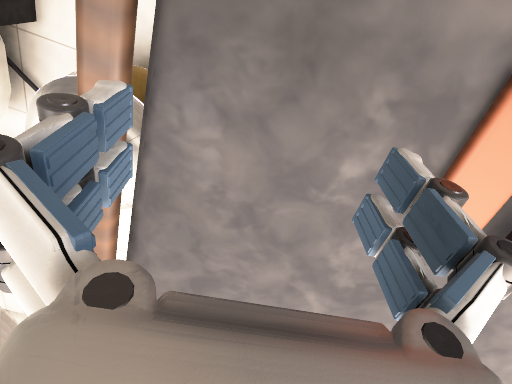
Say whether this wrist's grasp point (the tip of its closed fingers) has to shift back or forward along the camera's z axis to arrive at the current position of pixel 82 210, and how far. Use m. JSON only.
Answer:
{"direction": "back", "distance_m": 0.044}

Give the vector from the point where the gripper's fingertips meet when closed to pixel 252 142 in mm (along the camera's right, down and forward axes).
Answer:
(-4, -22, 78)

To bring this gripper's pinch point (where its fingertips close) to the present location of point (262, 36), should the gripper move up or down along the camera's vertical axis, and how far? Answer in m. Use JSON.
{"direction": "up", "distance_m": 0.081}

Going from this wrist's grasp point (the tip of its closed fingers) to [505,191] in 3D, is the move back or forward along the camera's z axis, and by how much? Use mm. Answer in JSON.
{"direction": "forward", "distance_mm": 66}

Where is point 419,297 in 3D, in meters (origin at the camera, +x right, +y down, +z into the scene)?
(0.060, 0.039, 0.110)

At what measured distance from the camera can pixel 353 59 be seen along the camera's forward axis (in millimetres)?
187

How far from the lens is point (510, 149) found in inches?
7.73

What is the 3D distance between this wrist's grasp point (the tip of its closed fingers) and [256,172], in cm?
9.2

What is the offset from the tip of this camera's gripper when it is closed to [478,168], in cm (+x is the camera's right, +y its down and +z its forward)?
(15.3, -0.1, 5.8)

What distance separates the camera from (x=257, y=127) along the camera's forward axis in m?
0.22

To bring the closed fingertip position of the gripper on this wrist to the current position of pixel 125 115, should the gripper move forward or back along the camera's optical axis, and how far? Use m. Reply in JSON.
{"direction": "back", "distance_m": 0.024}

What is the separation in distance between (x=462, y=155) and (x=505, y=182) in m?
0.04

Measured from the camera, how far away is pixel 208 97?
8.26 inches

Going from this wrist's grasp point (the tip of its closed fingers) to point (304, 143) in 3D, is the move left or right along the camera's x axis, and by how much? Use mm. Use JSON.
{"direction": "right", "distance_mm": 35}

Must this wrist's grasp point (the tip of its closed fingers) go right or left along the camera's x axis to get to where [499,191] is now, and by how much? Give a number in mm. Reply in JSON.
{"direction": "right", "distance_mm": 174}

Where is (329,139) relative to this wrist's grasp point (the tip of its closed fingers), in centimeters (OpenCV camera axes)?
(5.3, -2.3, 7.0)

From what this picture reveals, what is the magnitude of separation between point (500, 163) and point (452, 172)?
1.11 inches

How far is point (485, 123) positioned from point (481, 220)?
3.16 inches

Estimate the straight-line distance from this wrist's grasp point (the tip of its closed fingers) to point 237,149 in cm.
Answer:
8.6

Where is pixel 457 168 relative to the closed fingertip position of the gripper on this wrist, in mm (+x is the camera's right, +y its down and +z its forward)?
(141, -1, 62)
